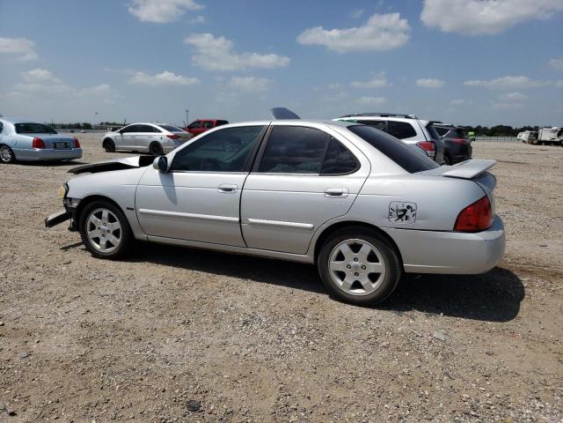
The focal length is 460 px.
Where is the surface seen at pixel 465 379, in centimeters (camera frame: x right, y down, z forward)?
(116, 106, 290)

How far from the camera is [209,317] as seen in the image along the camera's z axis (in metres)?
3.74

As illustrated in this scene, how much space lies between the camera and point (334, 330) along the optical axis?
354 cm

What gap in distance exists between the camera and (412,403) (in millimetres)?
2652

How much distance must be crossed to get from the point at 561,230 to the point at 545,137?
42702 millimetres

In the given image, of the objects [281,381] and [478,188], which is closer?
[281,381]

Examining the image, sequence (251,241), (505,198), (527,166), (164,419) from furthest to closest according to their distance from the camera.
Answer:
(527,166) → (505,198) → (251,241) → (164,419)

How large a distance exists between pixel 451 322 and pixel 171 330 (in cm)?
223

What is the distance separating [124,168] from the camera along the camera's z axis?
5.46m

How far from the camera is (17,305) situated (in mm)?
3904

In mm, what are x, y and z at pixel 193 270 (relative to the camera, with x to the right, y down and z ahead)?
(-930, 621, 4875)

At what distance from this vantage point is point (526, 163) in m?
20.4

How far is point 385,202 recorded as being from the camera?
145 inches

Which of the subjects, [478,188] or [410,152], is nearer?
[478,188]

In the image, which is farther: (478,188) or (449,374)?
(478,188)

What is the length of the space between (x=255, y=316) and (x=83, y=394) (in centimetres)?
145

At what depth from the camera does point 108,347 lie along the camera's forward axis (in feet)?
10.6

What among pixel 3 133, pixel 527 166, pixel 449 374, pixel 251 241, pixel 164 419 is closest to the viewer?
pixel 164 419

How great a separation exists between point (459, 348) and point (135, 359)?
226 centimetres

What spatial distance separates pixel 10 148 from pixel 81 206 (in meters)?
10.9

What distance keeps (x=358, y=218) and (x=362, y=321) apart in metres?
0.82

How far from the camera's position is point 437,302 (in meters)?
4.08

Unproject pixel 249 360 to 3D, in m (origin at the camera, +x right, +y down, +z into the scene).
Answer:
(-0.22, 1.01, 3.10)
